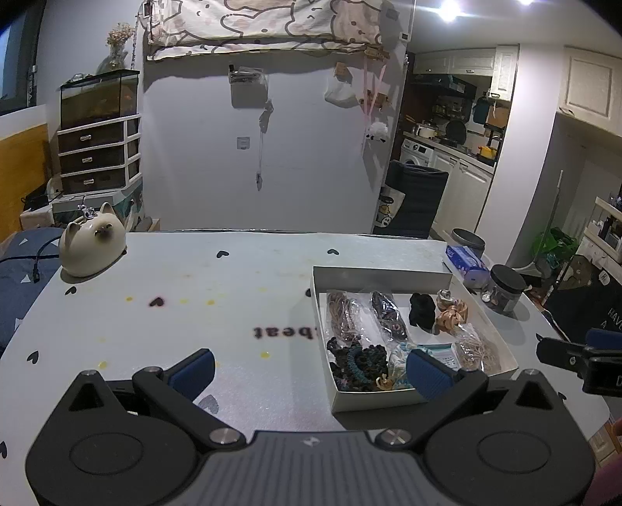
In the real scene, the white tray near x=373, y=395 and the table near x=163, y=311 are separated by 0.365 metres, point to point.
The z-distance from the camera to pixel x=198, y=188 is 1.211 metres.
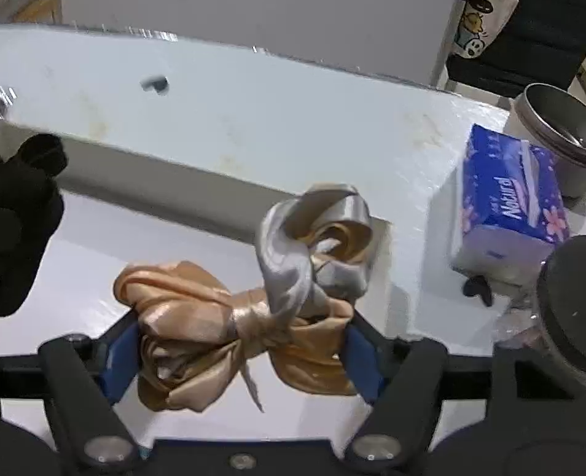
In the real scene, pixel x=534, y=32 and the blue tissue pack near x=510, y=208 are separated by 0.964 metres, point to point.
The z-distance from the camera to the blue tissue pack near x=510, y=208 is 0.298 metres.
